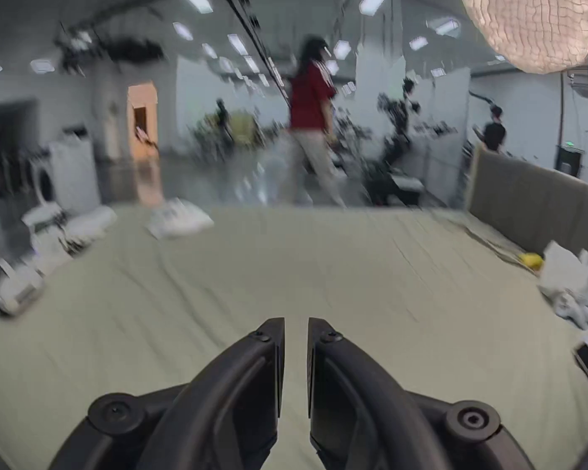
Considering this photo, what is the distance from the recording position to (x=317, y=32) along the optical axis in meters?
5.09

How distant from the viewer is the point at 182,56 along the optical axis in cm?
492.7

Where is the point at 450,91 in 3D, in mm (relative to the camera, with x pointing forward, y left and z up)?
(2222, -1995, 1808)

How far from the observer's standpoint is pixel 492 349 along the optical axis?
33.1 centimetres

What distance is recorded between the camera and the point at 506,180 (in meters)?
0.75

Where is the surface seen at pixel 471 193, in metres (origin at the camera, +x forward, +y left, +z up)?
(1.018, -0.941, 0.211)

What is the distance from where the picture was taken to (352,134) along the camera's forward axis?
4.02 meters

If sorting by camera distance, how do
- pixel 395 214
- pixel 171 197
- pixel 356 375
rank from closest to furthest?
pixel 356 375, pixel 395 214, pixel 171 197

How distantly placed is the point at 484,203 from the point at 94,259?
63.74 inches

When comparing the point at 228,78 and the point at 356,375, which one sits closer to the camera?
the point at 356,375

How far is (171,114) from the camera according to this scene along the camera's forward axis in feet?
18.20

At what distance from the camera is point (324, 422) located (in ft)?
0.25

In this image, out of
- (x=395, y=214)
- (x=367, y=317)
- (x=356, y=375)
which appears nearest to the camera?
(x=356, y=375)

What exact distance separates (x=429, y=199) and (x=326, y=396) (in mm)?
3497

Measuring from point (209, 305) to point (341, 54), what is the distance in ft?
24.00

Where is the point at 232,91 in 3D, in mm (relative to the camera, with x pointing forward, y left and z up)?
(5740, 1770, 4008)

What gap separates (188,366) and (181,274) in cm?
28.2

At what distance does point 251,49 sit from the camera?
208.99 inches

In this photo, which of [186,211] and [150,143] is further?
[150,143]

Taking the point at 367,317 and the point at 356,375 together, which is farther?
the point at 367,317

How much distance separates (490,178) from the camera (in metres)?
0.86

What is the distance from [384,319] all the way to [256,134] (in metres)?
6.76

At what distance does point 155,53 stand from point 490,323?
26.349ft
